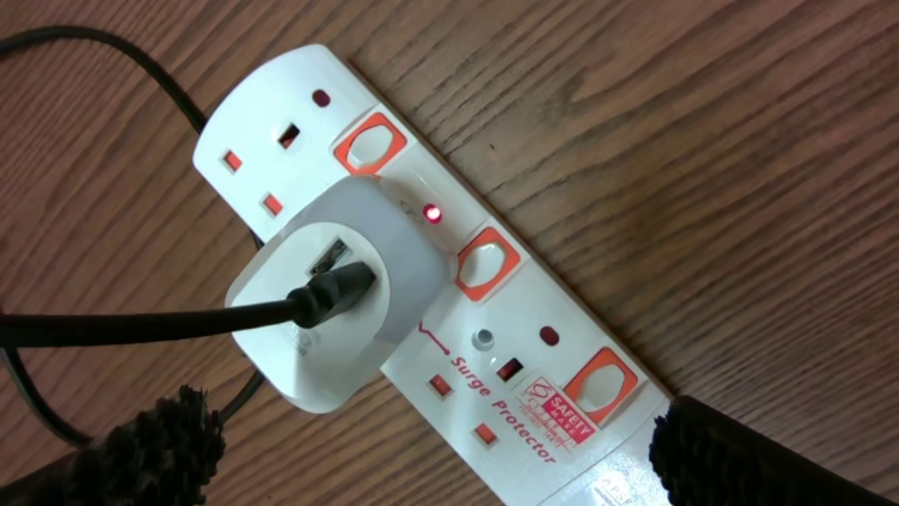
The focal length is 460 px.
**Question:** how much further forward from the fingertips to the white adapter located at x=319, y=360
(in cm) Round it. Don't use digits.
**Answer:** Three centimetres

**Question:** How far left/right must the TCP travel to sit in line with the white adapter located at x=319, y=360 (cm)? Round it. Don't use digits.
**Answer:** Three centimetres to the left

